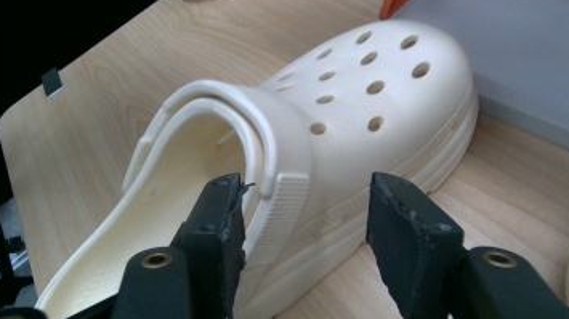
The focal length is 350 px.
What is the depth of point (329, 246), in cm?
16.7
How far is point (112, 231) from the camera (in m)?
0.180
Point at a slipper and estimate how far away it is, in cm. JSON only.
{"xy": [364, 109], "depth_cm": 15.1}
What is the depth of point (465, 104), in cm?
16.7
